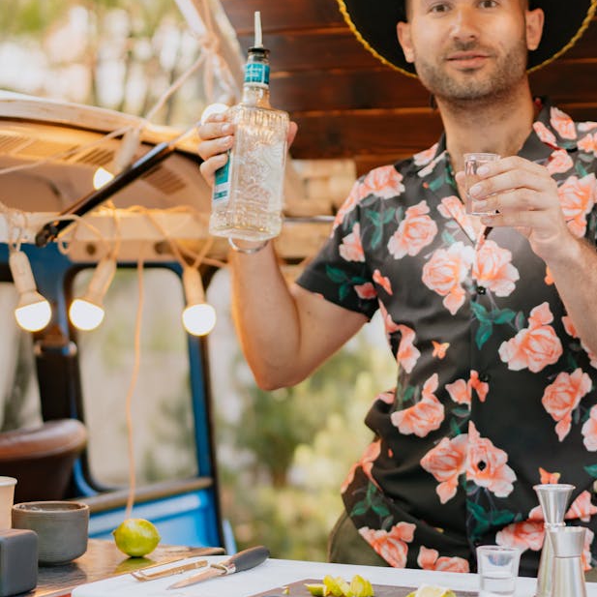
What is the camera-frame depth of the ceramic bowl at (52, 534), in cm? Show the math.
Edge pixels: (11, 525), (88, 525)
True size across the line of sight ≈ 14.4 cm
Apparent size = 88 - 11 = 77 px
Focal length ≈ 1370 px
Depth = focal length × true size / apparent size = 1370 × 14.4 / 77 = 256.2 cm
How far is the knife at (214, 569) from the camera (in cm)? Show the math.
Edge pixels: (171, 588), (269, 552)
True size across the line of sight ≈ 18.1 cm
Apparent size = √((269 - 171)² + (588 - 552)²) = 104 px
Depth = focal length × true size / apparent size = 1370 × 18.1 / 104 = 238.4 cm
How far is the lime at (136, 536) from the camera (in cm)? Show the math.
Edge pixels: (113, 537), (160, 537)
True size across the line of sight ≈ 9.0 cm
Apparent size = 160 - 113 = 47 px
Depth = focal length × true size / apparent size = 1370 × 9.0 / 47 = 262.3 cm
